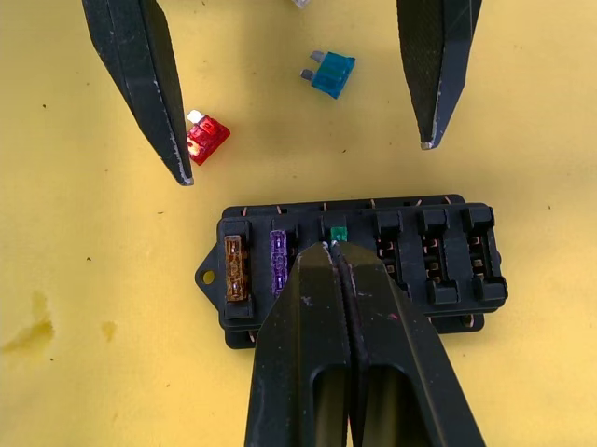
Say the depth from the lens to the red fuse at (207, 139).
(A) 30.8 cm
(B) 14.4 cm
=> B
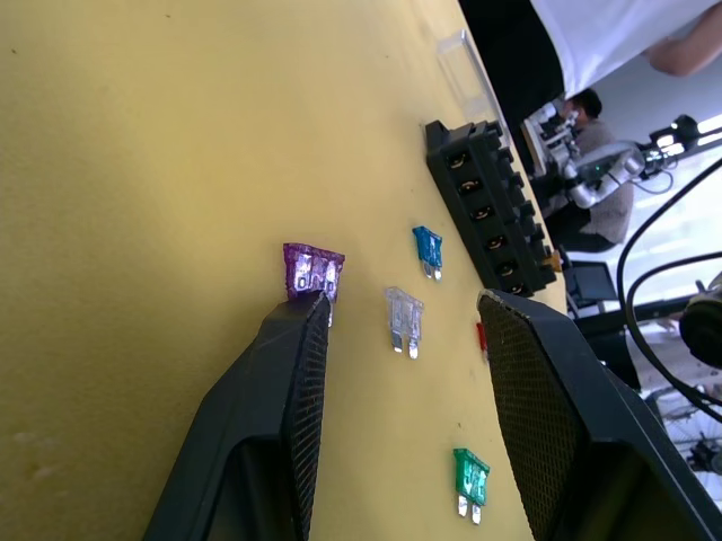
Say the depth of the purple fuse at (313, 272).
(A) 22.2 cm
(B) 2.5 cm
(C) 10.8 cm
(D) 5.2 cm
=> C
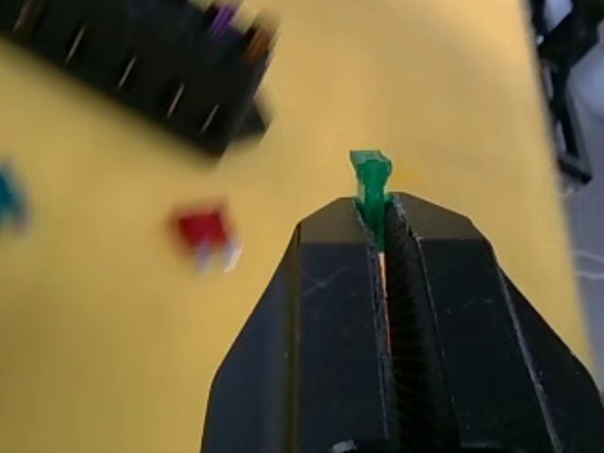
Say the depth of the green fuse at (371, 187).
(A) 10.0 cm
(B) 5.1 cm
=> A
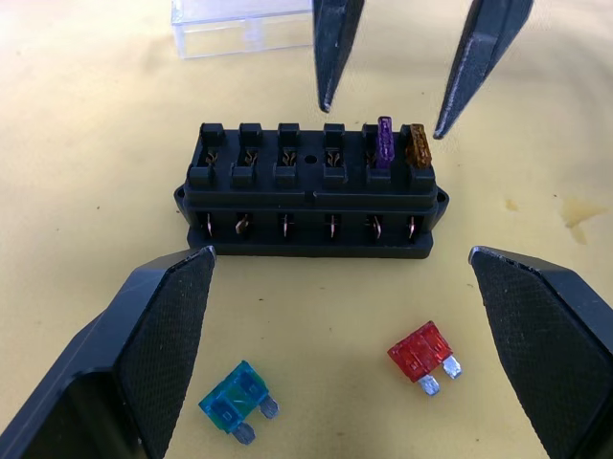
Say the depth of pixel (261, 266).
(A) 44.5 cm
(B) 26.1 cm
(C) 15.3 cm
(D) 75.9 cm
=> C
